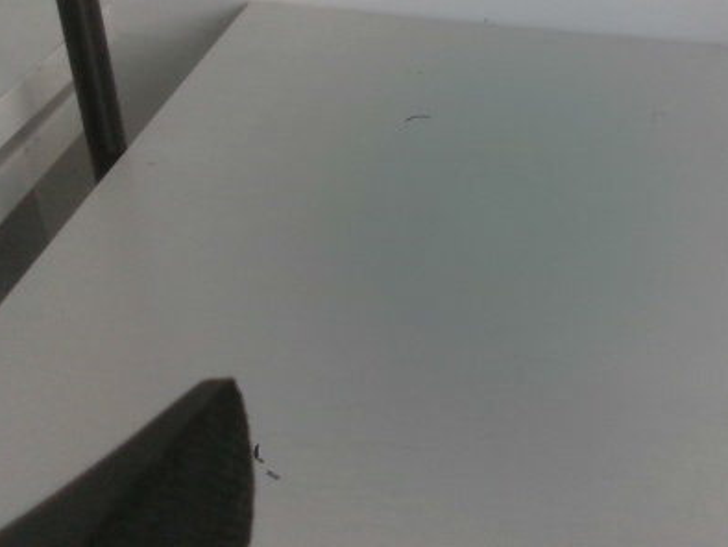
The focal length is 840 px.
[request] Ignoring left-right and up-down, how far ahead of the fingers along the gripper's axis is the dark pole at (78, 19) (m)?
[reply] 0.30 m.
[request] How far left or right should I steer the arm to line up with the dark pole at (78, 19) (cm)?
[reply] 19 cm to the left.
